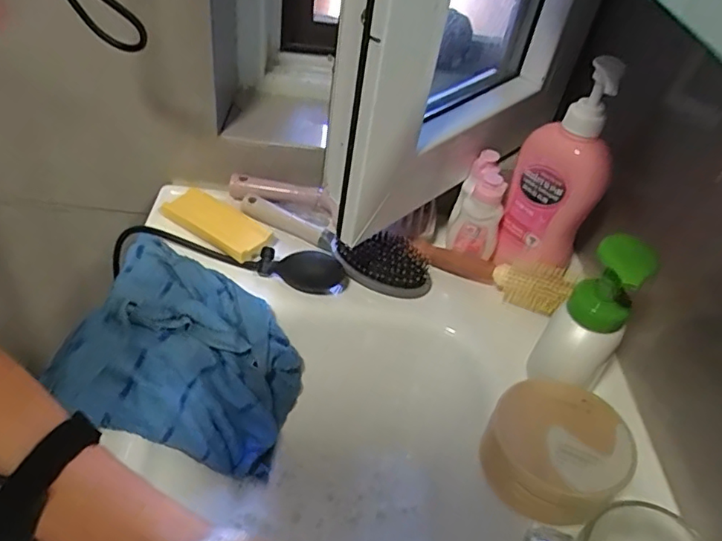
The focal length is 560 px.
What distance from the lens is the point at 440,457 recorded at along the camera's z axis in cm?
56.1

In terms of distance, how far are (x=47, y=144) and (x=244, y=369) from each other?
374mm

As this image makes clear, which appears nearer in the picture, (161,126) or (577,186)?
(577,186)

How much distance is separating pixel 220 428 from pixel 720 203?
601 mm

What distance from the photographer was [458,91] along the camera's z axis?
619 mm

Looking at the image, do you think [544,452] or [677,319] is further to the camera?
[677,319]

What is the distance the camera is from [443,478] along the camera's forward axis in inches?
21.70

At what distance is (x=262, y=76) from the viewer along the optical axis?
723 mm

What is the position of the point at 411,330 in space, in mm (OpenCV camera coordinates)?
(52, 64, 603)

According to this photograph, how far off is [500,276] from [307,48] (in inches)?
15.48

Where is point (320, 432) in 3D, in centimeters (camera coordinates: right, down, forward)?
(-4.4, 17.0, 58.3)

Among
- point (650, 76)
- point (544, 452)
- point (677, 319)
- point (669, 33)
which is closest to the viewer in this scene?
point (544, 452)

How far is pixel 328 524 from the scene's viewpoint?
1.761ft

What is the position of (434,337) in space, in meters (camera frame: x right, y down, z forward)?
(0.076, 0.071, 0.600)

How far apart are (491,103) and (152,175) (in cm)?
40.6

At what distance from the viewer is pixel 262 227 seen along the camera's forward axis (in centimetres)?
62.4

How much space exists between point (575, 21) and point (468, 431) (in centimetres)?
46.1

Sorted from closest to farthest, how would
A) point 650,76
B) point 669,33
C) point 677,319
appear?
point 677,319 → point 669,33 → point 650,76

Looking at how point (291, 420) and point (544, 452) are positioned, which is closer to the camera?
point (544, 452)

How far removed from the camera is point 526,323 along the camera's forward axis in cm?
60.0

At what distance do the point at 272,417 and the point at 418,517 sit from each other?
6.75 inches

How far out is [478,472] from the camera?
0.55 meters

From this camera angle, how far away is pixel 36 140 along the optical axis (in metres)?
0.65
